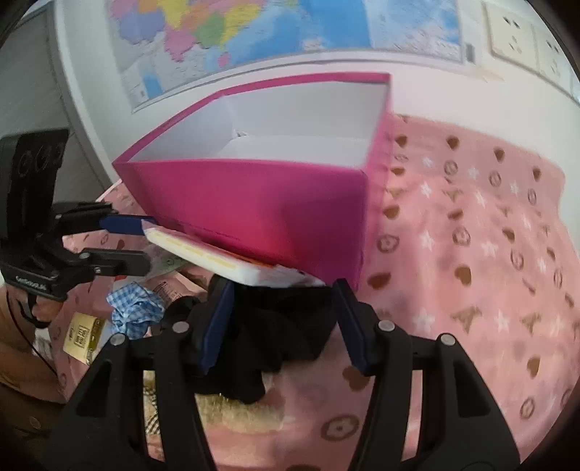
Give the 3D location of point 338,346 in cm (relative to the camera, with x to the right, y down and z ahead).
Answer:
(3.8, 7.8, 12.9)

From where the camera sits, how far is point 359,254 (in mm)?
120

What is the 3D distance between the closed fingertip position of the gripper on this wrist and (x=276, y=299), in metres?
0.008

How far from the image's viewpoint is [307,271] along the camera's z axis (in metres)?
0.16

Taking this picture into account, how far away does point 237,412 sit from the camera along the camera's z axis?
0.09 metres

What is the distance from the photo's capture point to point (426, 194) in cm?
20.5

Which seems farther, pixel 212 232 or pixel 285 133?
pixel 285 133

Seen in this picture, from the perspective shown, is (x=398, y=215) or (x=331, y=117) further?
(x=331, y=117)

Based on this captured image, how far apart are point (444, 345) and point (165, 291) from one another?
19.9 cm

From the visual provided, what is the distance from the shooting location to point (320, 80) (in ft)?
0.85

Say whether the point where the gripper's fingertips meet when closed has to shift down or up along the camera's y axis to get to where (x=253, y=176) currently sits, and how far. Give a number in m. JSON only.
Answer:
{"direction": "up", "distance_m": 0.063}

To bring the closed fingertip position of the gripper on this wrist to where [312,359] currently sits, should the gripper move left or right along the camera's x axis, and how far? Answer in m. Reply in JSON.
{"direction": "right", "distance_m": 0.019}

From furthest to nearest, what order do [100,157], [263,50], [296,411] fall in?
[100,157], [263,50], [296,411]

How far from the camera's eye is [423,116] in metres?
0.24

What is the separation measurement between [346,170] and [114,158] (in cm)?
140.4

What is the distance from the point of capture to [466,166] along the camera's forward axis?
0.715 ft

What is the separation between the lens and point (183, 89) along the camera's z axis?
0.43m

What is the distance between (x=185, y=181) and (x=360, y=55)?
289 mm

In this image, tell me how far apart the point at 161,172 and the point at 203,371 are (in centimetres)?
14.9

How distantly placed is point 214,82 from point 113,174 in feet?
4.01

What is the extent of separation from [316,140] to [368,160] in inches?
10.34

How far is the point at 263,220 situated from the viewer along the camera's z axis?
13.8 cm

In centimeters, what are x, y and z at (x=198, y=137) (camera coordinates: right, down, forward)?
(-13.7, -15.0, 33.1)

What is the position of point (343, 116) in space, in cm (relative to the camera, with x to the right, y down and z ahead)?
(9.0, -16.1, 28.7)

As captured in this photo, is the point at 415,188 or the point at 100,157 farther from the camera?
the point at 100,157

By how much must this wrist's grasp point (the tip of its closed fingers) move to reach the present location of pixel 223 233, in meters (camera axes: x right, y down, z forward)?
(-0.050, -0.032, 0.055)

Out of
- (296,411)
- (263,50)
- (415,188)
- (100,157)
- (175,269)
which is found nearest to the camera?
(296,411)
